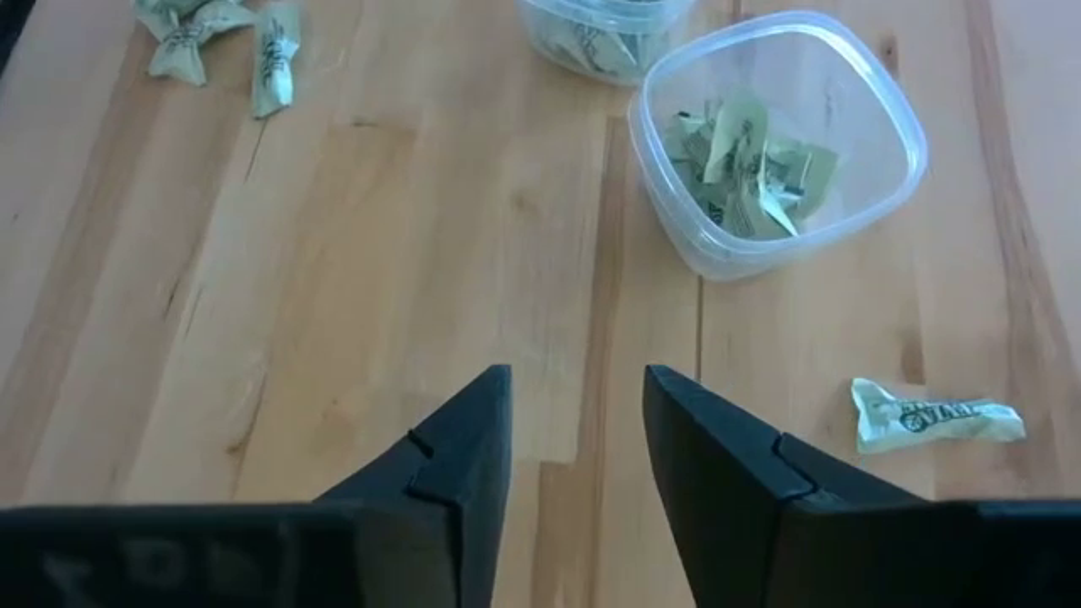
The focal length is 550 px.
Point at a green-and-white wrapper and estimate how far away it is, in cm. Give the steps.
Location: (902, 423)
Edges: (859, 416), (1000, 404)
Apparent size = √((1000 − 859)² + (416 − 404)²) = 142 px
Physical size ≈ 5.0 cm
Depth = focal length × physical size / apparent size = 550 × 5.0 / 142 = 19.4 cm
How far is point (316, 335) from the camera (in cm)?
23.2
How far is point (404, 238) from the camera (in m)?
0.243
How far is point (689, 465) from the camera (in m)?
0.084
